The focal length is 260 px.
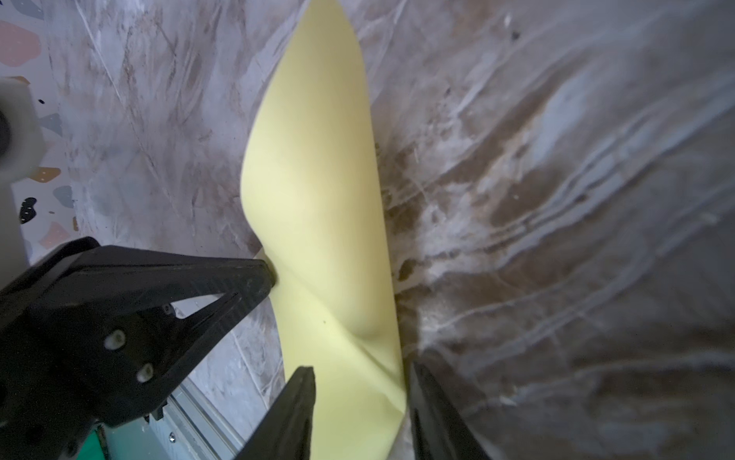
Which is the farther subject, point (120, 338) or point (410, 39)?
point (120, 338)

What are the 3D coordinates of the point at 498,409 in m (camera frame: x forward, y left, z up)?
(0.086, -0.042, -0.054)

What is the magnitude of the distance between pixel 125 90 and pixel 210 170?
6.10 inches

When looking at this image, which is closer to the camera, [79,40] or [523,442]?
[523,442]

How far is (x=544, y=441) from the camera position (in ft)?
0.26

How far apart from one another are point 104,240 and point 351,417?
0.42 m

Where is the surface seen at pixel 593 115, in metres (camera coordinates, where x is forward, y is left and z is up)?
(0.064, -0.054, 0.026)

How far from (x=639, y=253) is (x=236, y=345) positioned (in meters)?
0.20

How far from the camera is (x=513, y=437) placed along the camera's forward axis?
8.5 cm

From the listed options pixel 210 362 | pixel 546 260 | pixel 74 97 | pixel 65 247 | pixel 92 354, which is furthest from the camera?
pixel 74 97

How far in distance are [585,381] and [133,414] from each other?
176 mm

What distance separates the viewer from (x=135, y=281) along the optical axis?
0.355 ft

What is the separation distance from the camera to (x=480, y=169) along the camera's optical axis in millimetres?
79

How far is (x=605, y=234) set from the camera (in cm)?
6.6

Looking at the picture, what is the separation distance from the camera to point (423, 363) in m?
0.10

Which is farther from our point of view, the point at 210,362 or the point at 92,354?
the point at 210,362

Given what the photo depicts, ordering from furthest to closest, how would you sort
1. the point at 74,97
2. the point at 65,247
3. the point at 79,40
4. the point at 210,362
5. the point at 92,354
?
the point at 74,97, the point at 79,40, the point at 210,362, the point at 65,247, the point at 92,354

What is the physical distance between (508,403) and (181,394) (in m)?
0.30

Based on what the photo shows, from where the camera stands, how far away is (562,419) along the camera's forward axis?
76mm

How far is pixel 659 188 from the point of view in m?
0.06

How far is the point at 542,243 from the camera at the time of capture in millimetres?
73

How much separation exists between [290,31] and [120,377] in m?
0.16

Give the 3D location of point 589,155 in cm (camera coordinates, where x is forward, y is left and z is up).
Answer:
(6.5, -5.4, 1.7)
